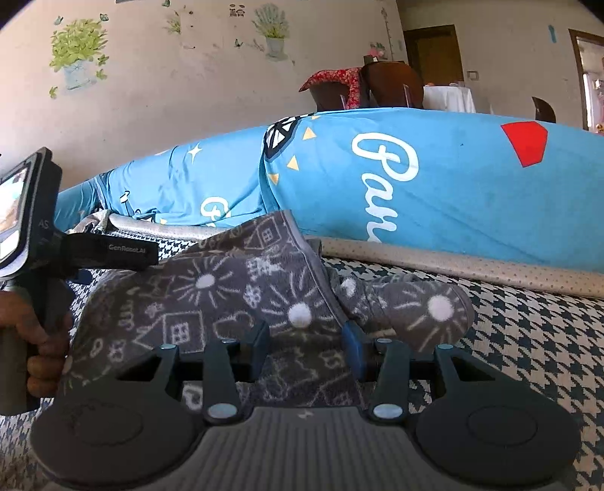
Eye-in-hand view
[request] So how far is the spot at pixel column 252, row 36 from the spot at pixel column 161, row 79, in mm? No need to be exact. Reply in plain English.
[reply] Straight-line distance, the spot at pixel column 252, row 36 to the spot at pixel column 161, row 79: 651 mm.
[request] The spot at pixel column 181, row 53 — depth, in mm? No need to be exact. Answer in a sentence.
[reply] Along the camera's viewing axis, the spot at pixel column 181, row 53 is 1075 mm out.
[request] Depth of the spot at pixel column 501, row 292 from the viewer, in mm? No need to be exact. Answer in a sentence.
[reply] The spot at pixel column 501, row 292 is at a depth of 215 mm.
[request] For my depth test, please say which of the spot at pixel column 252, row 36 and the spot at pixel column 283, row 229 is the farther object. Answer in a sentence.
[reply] Given the spot at pixel column 252, row 36 and the spot at pixel column 283, row 229, the farther one from the lens is the spot at pixel column 252, row 36.
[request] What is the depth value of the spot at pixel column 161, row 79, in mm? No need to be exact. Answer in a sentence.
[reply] The camera is separated from the spot at pixel column 161, row 79 by 1061 mm.
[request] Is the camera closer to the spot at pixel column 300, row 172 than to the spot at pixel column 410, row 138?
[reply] No
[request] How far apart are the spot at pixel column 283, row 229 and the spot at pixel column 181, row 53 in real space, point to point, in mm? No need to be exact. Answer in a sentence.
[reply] The actual distance between the spot at pixel column 283, row 229 and the spot at pixel column 181, row 53 is close to 1493 mm.
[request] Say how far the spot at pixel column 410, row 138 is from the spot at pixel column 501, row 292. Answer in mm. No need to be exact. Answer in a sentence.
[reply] The spot at pixel column 501, row 292 lies at a distance from the spot at pixel column 410, row 138 of about 191 mm.
